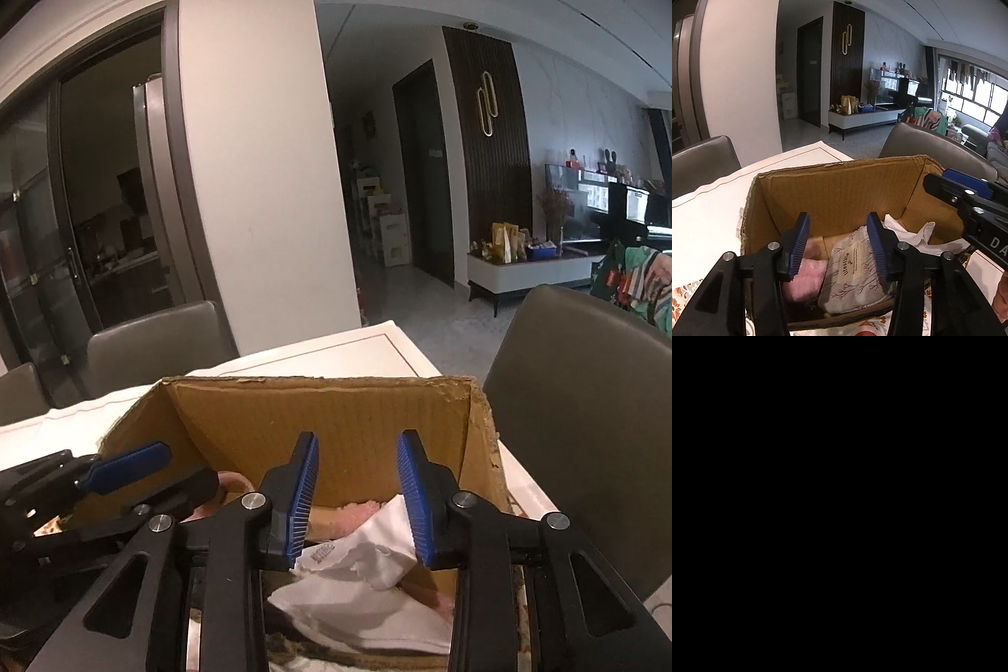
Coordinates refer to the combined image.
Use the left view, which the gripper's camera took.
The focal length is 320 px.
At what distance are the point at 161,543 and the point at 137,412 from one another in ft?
0.556

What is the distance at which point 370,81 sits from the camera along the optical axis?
2.701 meters

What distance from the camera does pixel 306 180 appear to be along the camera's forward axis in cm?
116.6

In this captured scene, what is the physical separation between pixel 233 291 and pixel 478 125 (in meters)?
2.043

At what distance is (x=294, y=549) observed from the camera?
0.065 meters

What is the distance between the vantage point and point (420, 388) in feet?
0.567

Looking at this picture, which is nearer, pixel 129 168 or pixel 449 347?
pixel 449 347

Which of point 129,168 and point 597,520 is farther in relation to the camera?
point 129,168

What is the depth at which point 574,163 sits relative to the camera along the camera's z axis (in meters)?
1.891

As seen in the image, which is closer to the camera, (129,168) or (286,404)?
(286,404)

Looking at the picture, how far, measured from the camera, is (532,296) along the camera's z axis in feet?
1.152

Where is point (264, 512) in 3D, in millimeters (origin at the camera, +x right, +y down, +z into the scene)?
(-19, 45, 72)

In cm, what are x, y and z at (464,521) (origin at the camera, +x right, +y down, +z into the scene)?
(3.2, 4.6, 6.6)

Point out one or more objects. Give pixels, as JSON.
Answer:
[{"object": "white cloth", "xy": [367, 585]}]

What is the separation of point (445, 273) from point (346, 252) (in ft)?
5.746

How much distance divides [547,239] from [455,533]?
279.0cm

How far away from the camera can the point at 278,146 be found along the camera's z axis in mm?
1081

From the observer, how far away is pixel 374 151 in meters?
3.390
